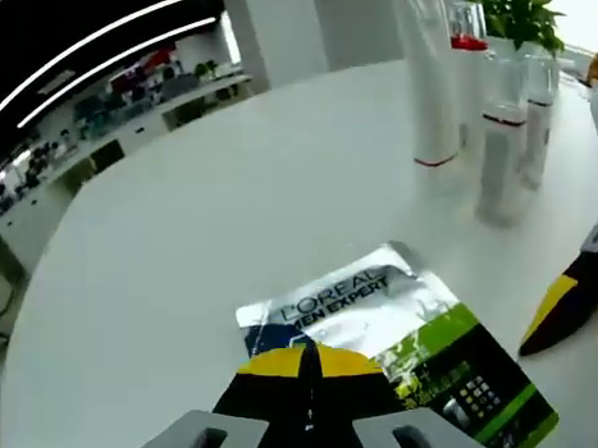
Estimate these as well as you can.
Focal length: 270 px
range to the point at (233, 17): 219 cm
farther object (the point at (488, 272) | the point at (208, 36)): The point at (208, 36)
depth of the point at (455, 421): 8 cm
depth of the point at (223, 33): 385 cm
